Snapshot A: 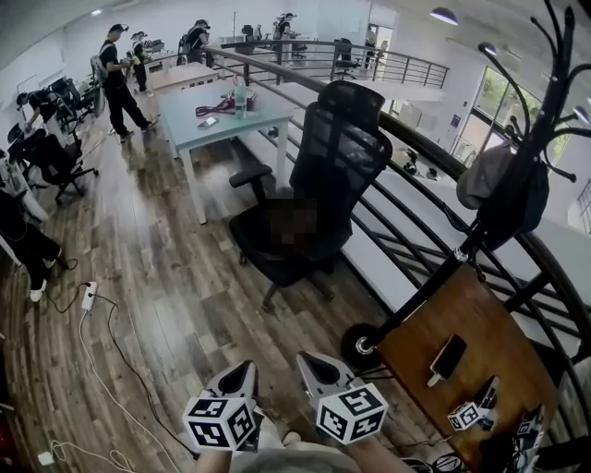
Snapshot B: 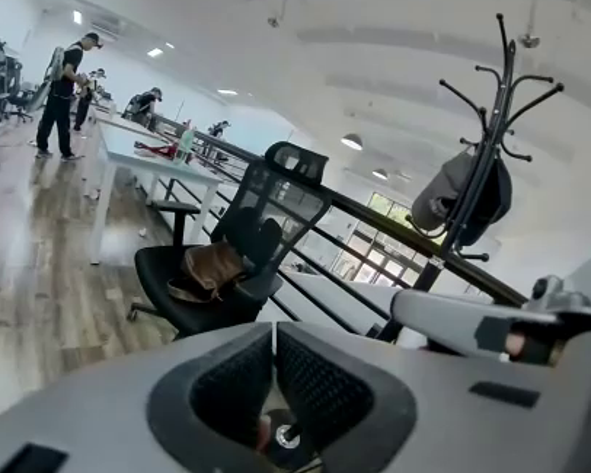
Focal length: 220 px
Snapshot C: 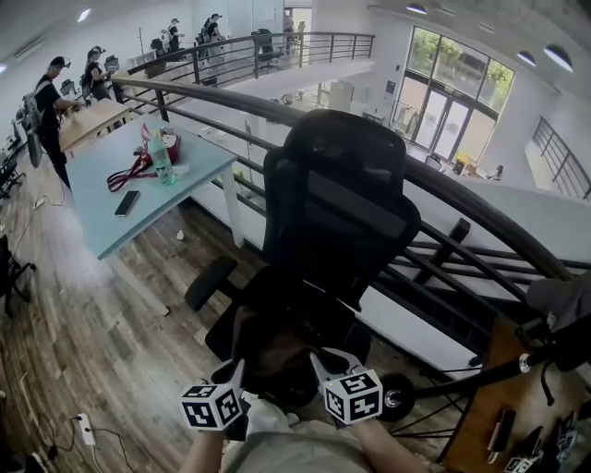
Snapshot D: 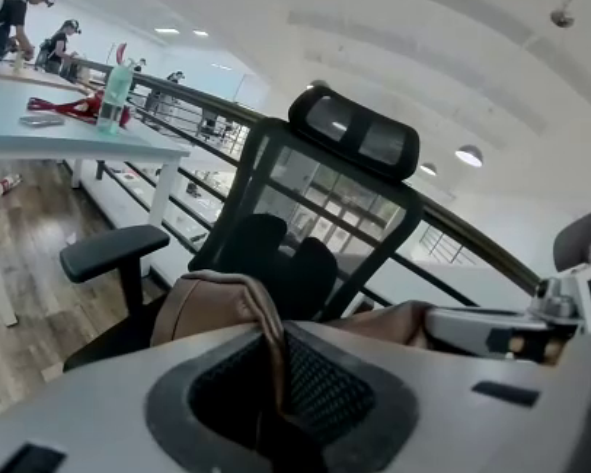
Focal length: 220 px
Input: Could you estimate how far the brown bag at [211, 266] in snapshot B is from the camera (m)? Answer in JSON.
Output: {"answer_m": 0.91}
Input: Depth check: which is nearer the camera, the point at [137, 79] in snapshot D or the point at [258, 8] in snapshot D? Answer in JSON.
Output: {"answer": "point at [137, 79] in snapshot D"}
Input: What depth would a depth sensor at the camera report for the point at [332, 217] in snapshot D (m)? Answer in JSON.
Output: {"answer_m": 0.57}
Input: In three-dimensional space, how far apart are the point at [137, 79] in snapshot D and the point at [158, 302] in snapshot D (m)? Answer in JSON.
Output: {"answer_m": 1.38}
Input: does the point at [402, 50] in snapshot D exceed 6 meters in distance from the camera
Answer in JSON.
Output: {"answer": false}
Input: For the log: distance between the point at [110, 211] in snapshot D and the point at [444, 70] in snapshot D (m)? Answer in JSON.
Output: {"answer_m": 4.93}
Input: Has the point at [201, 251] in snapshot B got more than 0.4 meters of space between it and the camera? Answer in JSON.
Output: {"answer": true}
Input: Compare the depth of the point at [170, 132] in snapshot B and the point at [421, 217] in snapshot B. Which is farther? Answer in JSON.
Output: {"answer": "point at [170, 132] in snapshot B"}
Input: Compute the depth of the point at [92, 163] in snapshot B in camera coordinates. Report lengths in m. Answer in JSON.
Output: {"answer_m": 1.62}
